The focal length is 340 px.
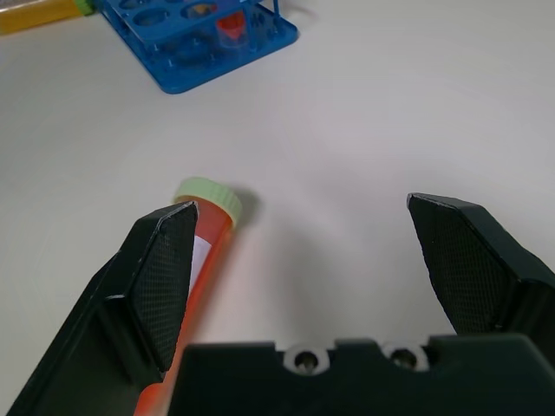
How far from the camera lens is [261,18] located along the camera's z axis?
285 mm

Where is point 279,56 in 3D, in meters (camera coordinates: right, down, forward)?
(0.005, -0.118, 0.266)

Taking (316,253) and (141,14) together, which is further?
(141,14)

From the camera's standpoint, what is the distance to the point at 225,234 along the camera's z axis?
0.552 ft

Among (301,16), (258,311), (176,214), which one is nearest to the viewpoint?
(176,214)

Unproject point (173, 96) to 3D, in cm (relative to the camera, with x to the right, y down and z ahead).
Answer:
(-7.5, -8.3, 25.4)

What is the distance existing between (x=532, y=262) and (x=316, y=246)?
105 mm

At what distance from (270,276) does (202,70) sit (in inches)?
7.15

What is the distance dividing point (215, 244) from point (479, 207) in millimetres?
113

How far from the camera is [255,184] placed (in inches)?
7.60

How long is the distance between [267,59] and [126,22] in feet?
0.345

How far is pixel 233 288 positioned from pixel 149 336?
9.3 cm

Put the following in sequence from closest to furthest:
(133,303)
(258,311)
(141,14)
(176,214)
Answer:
(133,303), (176,214), (258,311), (141,14)

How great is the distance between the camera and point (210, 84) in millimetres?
258

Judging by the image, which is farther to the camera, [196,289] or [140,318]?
[196,289]

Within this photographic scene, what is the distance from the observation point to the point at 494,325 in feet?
0.215

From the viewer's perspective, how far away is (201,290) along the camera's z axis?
0.512 feet

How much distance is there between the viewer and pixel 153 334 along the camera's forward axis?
6.7 centimetres

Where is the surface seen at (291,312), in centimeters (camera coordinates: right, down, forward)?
(0.8, 4.5, 14.7)

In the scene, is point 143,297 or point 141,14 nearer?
point 143,297

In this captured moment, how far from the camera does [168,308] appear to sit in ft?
0.248

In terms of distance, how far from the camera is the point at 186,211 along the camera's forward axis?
9.2 cm

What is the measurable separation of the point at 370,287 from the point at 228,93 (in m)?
0.172
